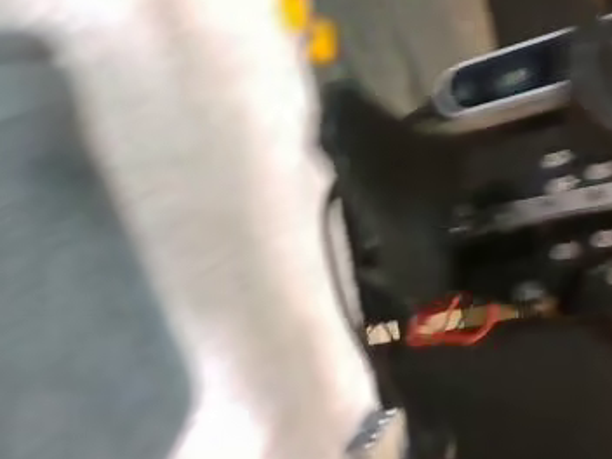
Estimate the camera's range to point <112, 362>.
338 millimetres
How far does the camera sit from point <216, 412>?
437 millimetres
depth of point <545, 383> relative to point <134, 23>, how much more
777 millimetres
Distance of point <120, 16> from the lens?
425 millimetres
farther from camera: point <359, 339> than point <212, 188>?
Yes
Estimate the distance that separates point <134, 23> and point <545, 383>.
890 millimetres
